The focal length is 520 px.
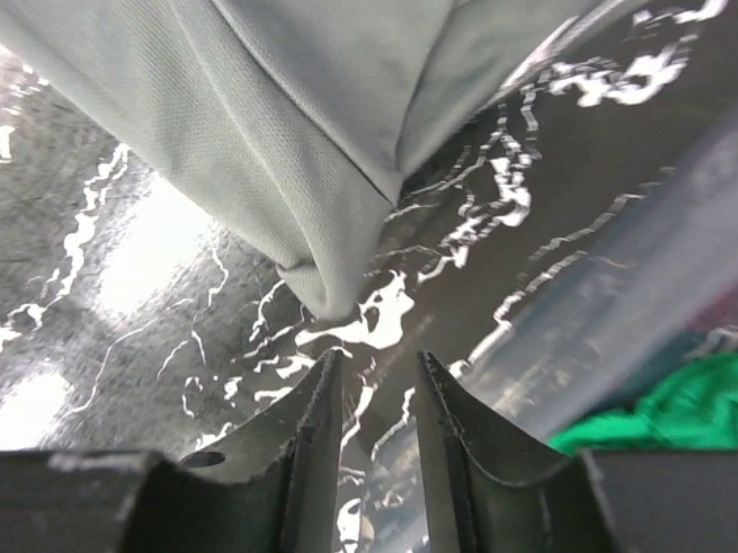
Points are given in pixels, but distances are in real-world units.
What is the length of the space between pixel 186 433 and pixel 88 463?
0.793 feet

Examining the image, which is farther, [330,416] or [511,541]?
[330,416]

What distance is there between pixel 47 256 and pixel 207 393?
0.091 metres

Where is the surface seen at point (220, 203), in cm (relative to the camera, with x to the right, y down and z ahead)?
(-5.5, -2.7, 19.3)

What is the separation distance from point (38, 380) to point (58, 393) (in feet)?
0.033

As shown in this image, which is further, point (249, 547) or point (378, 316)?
point (378, 316)

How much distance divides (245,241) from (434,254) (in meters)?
0.082

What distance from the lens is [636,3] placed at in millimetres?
194

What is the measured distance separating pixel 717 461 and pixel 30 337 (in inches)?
10.09

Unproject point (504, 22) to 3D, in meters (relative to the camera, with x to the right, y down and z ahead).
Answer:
(0.050, -0.094, 0.192)

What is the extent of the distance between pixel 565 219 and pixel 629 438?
127 millimetres

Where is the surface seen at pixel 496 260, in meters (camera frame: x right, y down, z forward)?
(0.058, -0.007, 0.233)

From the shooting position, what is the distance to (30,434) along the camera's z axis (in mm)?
245

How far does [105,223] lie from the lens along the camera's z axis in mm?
207

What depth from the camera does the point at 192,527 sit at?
1.62 inches

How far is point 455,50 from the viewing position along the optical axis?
19.4cm

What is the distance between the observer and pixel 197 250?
21.6cm

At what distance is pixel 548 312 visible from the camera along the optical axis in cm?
24.8

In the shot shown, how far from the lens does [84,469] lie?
0.034 meters

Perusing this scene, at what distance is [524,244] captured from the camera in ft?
0.758

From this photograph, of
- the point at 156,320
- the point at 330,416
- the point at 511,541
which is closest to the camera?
the point at 511,541

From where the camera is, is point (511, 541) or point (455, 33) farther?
point (455, 33)

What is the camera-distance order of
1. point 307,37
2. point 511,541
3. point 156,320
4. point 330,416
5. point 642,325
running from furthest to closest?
point 642,325 → point 156,320 → point 307,37 → point 330,416 → point 511,541
